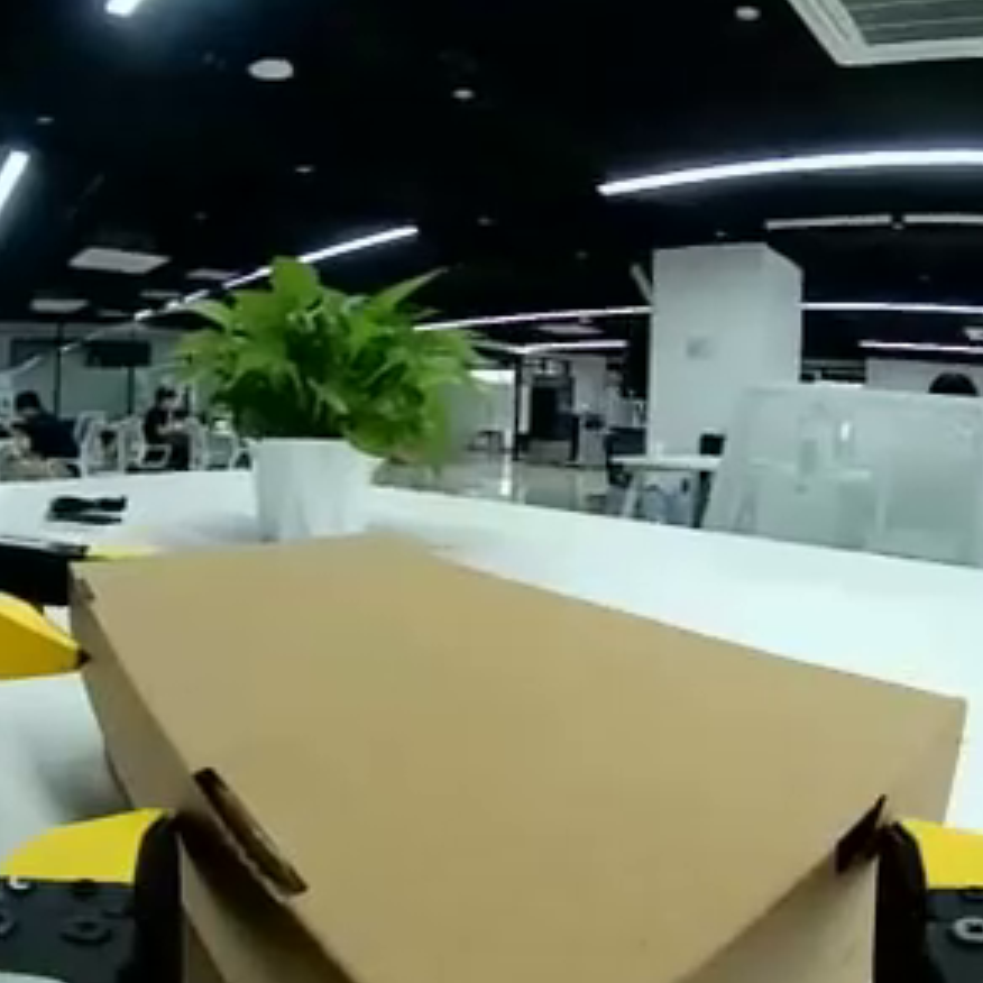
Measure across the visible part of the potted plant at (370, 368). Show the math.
True size ≈ 26.9 cm
Opposite edges: (240, 434), (448, 330)
Size in the image = √((448 − 240)² + (434 − 330)²) = 233 px
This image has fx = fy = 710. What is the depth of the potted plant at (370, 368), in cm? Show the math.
Depth = focal length × true size / size in the image = 710 × 26.9 / 233 = 82.0 cm
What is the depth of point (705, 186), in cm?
418.0
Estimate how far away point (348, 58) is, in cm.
281.3
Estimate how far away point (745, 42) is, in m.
2.42
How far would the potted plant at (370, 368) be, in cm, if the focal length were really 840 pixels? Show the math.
Depth = focal length × true size / size in the image = 840 × 26.9 / 233 = 97.0 cm
